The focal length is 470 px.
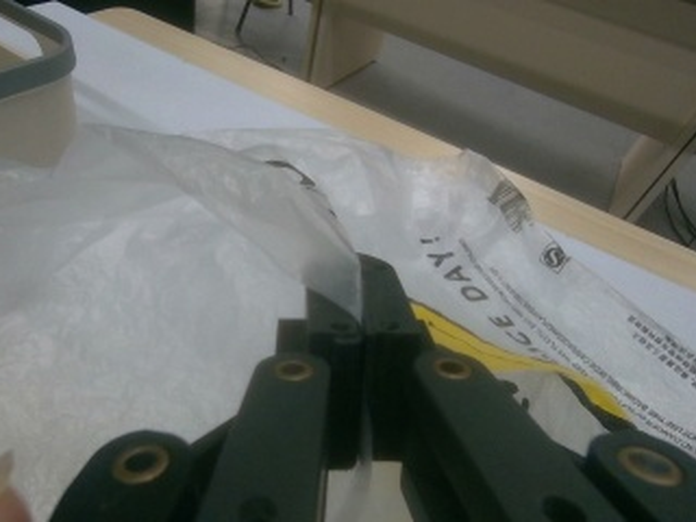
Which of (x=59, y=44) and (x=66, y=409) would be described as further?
(x=59, y=44)

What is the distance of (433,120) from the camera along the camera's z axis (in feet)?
6.366

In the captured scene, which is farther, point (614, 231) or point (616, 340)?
point (614, 231)

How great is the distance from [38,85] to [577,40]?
1.477 meters

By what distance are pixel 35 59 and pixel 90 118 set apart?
123mm

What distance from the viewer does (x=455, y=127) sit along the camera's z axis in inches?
76.31

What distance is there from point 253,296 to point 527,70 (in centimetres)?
147.9

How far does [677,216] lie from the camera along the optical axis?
177.3 cm

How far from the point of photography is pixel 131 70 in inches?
17.46

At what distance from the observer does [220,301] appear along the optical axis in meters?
0.272

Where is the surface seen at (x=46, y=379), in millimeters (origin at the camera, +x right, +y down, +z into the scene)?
(-147, 58, 217)

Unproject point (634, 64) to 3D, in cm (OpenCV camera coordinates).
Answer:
(76.9, -53.3, 135.0)

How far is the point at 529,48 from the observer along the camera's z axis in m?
1.449

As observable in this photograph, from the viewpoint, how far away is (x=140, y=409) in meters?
0.219

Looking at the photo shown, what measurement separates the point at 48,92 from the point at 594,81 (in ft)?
4.937

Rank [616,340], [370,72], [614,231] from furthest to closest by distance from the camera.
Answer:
[370,72]
[614,231]
[616,340]

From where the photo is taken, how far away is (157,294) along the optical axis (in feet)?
0.870

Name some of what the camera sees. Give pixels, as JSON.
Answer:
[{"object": "clear plastic bag", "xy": [116, 218]}]
